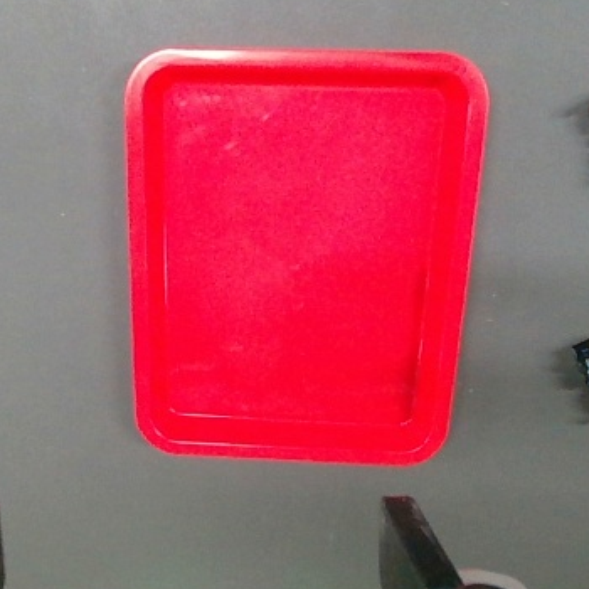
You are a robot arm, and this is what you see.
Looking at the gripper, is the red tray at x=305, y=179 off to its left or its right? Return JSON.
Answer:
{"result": "right"}
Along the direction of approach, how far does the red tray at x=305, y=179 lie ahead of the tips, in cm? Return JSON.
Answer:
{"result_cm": 36.3}
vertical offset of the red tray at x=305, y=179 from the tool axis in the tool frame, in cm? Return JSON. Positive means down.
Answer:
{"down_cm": -12.2}
